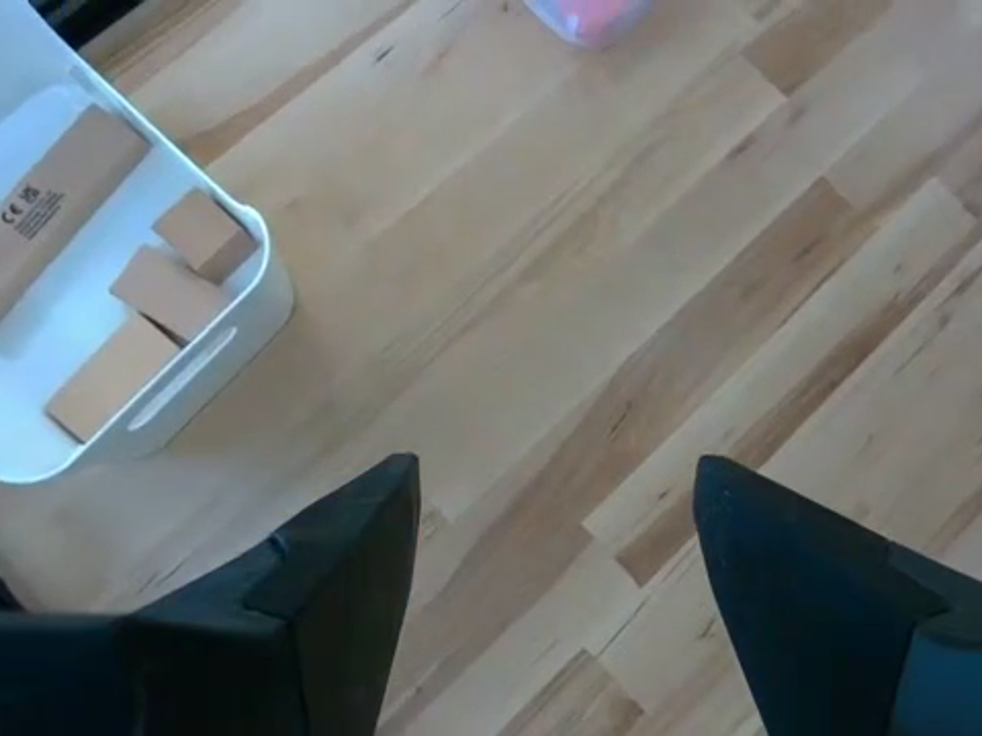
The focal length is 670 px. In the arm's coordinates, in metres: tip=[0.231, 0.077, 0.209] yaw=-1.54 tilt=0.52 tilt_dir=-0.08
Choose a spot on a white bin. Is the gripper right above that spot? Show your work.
White bin: pixel (54, 442)
Going straight down, the gripper lands at: (501, 489)
Error right in the image ≈ -0.200 m
Error up in the image ≈ 0.020 m
Image right, in the arm's axes = (cos(yaw), sin(yaw)) = (cos(-1.54), sin(-1.54)) = (0.031, -1.000)
Image up, in the arm's axes = (-sin(yaw), cos(yaw)) = (1.000, 0.031)
Move = error right × image right + error up × image up = -0.200 × (0.031, -1.000) + 0.020 × (1.000, 0.031) = (0.014, 0.201) m
Goal = tip + move = (0.231, 0.077) + (0.014, 0.201) = (0.245, 0.278) m
Distance to move = √(0.014² + 0.201²) = 0.201 m
Lined up (within 0.02 m)? 0.201 ≥ 0.02, so no
